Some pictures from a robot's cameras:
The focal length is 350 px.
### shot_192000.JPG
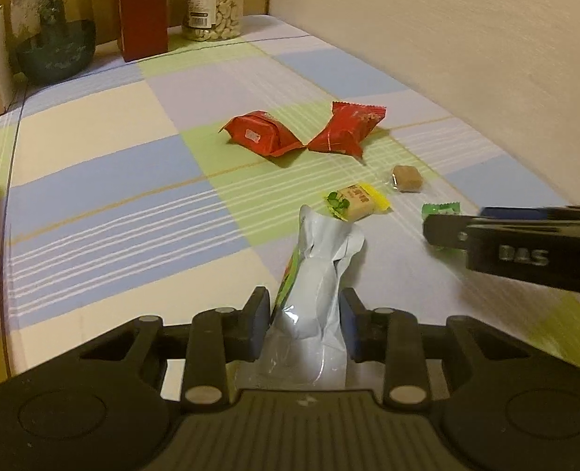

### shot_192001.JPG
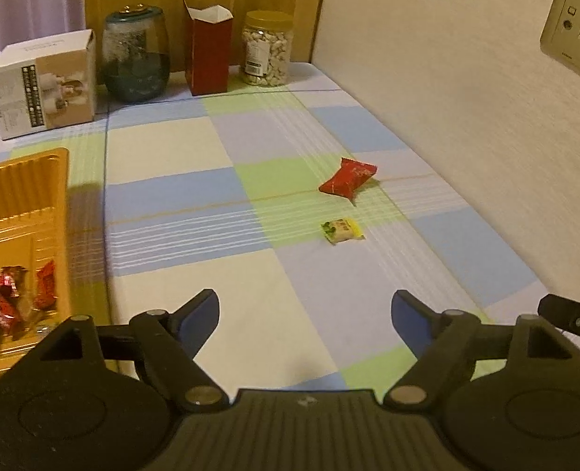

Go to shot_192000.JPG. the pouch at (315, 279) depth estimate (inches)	6.0
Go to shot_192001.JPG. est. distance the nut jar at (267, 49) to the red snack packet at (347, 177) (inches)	13.1
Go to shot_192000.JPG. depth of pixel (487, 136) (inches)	13.4
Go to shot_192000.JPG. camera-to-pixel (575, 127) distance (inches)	9.5
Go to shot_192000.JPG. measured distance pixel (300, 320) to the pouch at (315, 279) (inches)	0.8
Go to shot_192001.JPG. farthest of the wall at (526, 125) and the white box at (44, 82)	white box
